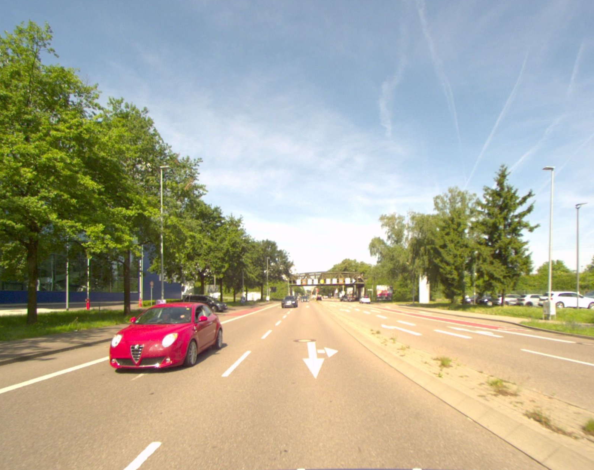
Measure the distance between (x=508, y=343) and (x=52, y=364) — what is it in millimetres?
14464

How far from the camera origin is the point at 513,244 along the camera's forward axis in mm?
30037

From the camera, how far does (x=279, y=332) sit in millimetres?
15297

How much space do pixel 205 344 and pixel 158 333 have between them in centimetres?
158

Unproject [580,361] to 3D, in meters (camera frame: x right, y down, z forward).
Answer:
(7.38, 3.25, 8.33)

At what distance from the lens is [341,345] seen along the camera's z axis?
1082 centimetres

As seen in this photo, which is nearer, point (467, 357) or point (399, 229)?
point (467, 357)

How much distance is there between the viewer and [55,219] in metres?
14.8

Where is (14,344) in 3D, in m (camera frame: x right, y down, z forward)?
(-9.44, 3.68, 11.16)

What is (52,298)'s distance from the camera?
46386 mm

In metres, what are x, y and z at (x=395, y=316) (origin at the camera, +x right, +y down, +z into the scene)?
(7.85, 6.46, 26.18)

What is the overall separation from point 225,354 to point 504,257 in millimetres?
30336

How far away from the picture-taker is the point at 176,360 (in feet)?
22.1

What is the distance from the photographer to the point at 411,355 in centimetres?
789

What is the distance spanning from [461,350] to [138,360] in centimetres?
888

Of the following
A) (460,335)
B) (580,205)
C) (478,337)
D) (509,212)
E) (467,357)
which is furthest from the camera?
(509,212)

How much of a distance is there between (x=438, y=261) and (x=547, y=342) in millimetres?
28786

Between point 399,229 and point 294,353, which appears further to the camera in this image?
point 399,229

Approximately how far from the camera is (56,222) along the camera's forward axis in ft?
48.3

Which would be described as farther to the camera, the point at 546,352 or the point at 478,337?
the point at 478,337

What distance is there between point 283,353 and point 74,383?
5.08 meters

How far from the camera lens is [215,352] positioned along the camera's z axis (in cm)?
958

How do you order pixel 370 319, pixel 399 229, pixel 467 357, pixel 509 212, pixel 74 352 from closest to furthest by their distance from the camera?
1. pixel 467 357
2. pixel 74 352
3. pixel 370 319
4. pixel 509 212
5. pixel 399 229
